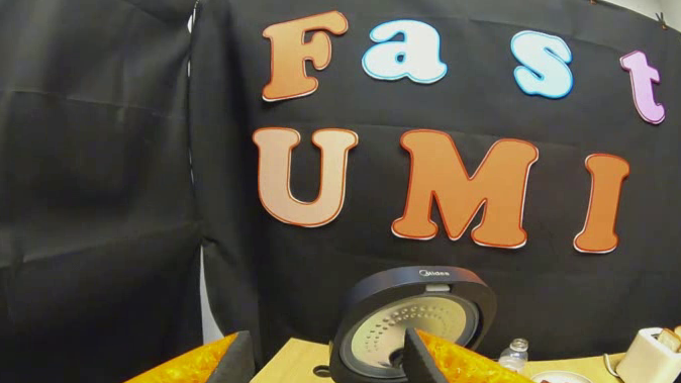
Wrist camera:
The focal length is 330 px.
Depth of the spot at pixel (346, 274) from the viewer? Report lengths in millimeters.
887mm

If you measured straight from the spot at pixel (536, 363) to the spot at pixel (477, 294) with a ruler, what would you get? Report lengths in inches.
25.8in

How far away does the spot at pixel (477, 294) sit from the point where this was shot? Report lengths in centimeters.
36.2cm

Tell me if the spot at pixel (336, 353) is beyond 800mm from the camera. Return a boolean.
False

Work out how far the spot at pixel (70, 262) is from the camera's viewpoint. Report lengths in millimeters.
519mm

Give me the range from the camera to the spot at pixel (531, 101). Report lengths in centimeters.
72.6cm

